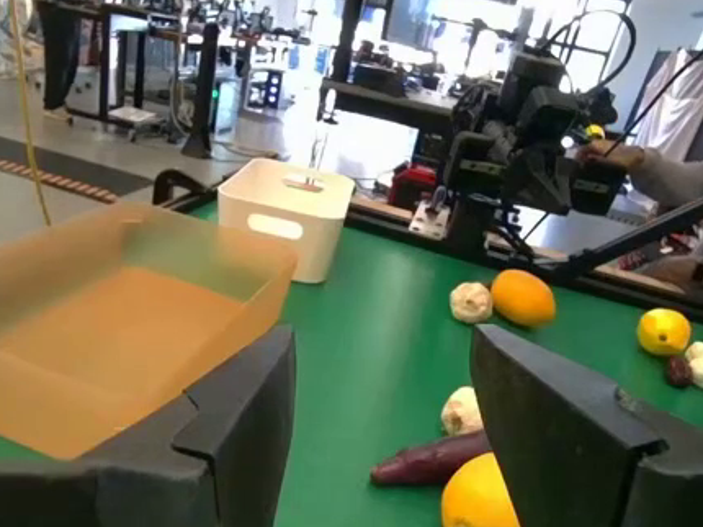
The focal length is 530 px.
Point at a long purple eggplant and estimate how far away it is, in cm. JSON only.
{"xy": [422, 465], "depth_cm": 33.2}
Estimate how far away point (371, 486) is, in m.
0.332
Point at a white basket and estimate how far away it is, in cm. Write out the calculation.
Position in the image: (270, 211)
Edges: (219, 198), (338, 234)
Size in pixels = sqrt((338 - 219)**2 + (234 - 198)**2) = 124 px
Physical size ~ 13.1 cm
Distance from the camera = focal length * physical size / size in pixels = 530 * 13.1 / 124 = 56.0 cm
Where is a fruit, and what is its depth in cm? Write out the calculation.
Position in the image: (523, 301)
Edges: (493, 283), (554, 314)
Size in pixels = sqrt((554 - 493)**2 + (314 - 283)**2) = 68 px
Physical size ~ 7.3 cm
Distance from the camera = focal length * physical size / size in pixels = 530 * 7.3 / 68 = 56.9 cm
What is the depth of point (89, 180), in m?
3.410
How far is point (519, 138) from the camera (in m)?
0.576
